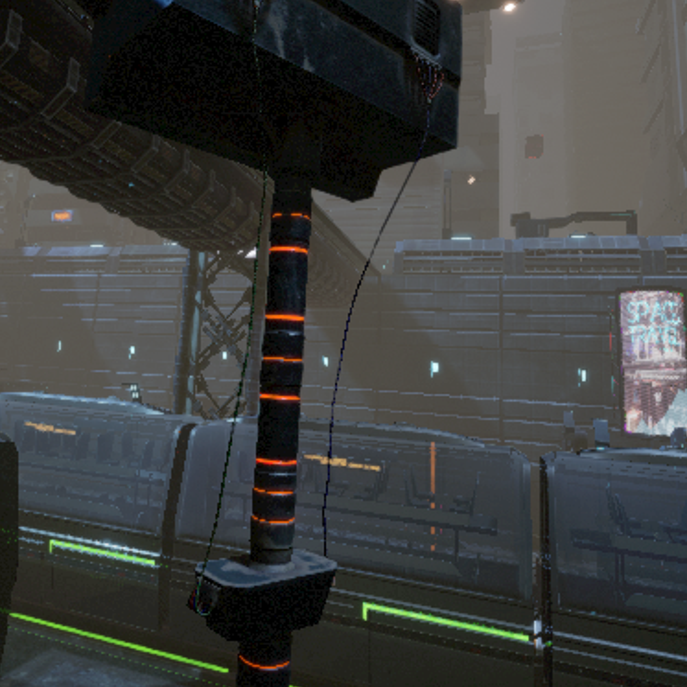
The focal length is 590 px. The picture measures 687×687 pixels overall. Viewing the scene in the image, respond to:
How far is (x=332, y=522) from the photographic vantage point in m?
16.3

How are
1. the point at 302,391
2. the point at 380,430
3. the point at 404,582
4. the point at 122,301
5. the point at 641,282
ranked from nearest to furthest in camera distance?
the point at 404,582 < the point at 380,430 < the point at 641,282 < the point at 302,391 < the point at 122,301

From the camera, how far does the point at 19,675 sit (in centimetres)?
1416

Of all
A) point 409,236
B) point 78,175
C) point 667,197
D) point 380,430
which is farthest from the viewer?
point 667,197

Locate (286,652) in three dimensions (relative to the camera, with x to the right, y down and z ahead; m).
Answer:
(-0.37, 1.80, 3.75)

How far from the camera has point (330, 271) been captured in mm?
26008

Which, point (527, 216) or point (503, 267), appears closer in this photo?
point (503, 267)

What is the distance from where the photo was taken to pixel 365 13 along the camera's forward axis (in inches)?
150

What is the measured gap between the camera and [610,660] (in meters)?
12.5

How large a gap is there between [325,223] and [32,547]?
14196mm

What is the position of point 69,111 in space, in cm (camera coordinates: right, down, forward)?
(-480, -406, 936)

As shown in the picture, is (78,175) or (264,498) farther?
(78,175)

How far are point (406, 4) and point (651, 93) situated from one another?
74.2 meters

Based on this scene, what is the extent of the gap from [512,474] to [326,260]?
13459 millimetres

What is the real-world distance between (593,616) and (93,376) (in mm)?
30578

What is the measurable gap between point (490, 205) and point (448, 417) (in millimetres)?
20713

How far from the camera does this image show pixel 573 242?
3064cm

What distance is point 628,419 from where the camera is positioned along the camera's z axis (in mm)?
28913

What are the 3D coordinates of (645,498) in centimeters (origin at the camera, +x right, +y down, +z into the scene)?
(1287, 642, 2882)

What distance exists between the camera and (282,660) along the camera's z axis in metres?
3.72

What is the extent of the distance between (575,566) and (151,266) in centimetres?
2660

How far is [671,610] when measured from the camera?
12568 mm

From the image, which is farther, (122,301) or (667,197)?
(667,197)
